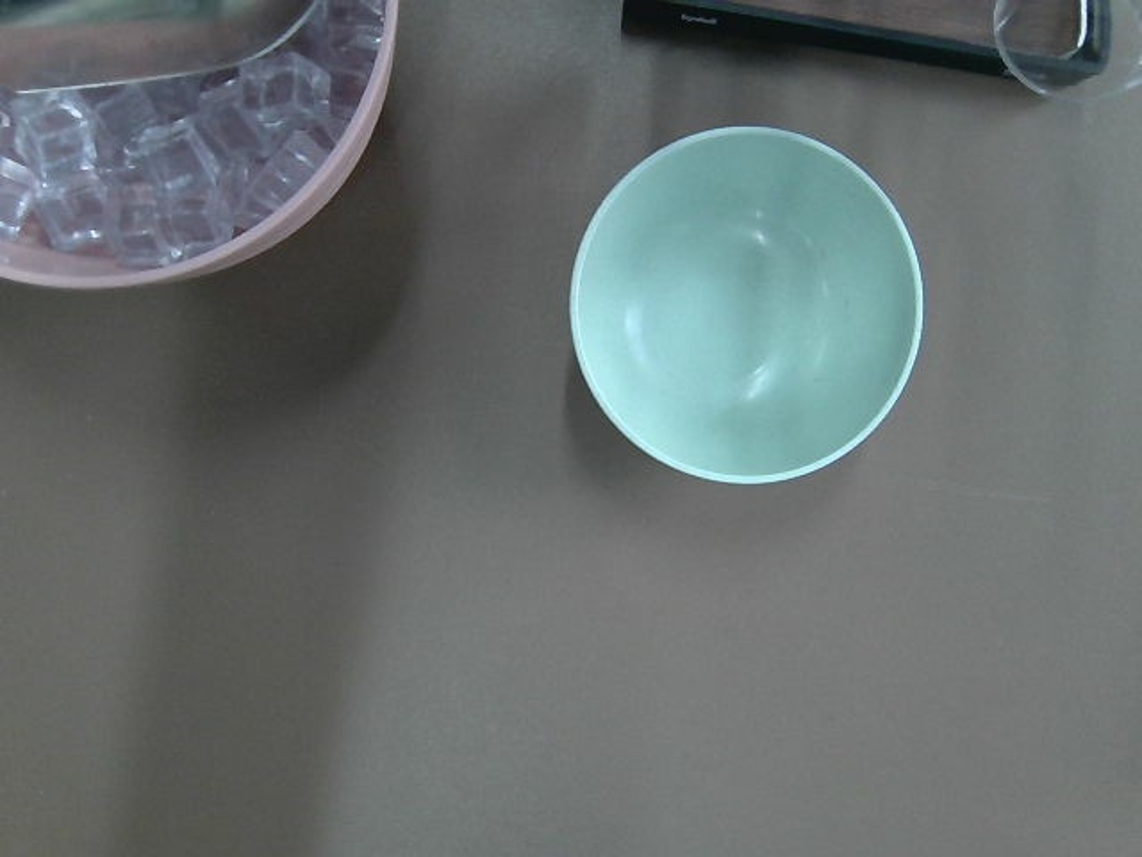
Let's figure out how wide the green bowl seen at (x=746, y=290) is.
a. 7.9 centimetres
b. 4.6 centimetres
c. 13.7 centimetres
c
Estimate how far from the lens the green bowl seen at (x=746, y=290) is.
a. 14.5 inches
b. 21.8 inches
a
